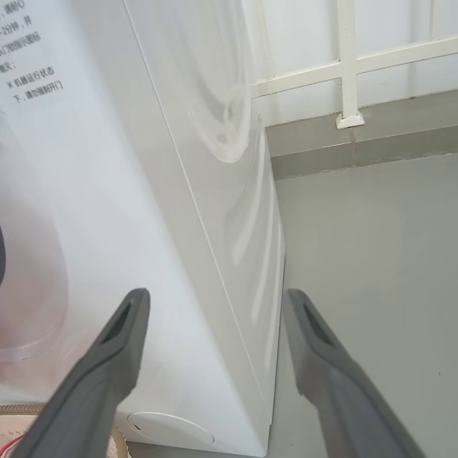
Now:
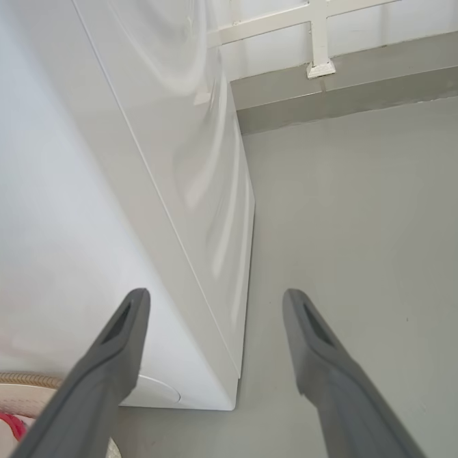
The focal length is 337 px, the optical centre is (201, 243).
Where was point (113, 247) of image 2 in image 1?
[172, 303]
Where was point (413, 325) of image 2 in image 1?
[445, 380]
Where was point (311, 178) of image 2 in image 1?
[341, 225]
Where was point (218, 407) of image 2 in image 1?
[250, 452]
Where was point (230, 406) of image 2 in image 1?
[262, 452]
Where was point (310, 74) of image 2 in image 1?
[339, 124]
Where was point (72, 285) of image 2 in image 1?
hidden
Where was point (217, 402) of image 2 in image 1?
[249, 447]
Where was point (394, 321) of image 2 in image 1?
[425, 375]
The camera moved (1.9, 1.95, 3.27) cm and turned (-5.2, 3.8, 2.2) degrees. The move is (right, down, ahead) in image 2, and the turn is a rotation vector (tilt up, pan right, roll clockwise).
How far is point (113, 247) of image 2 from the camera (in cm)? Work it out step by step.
Match in image 1: (172, 303)
Lens distortion: small
With the camera's turn undone = (172, 303) rotated by (5.2, -3.8, -2.2) degrees = (152, 274)
Parallax in x = 152 - 113 = 39 px
Pixels from centre = 152 - 201 = -49 px
Depth = (focal length * move right - pixels from centre * move ahead) / parallax = (337 * 1.9 - (-49) * 3.27) / 39 = (640.3 - (-160.23)) / 39 = 800.53 / 39 = 20.5 cm
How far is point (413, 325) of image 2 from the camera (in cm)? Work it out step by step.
Match in image 1: (445, 380)
Lens distortion: too large to triangulate
Depth ~ 40.6 cm
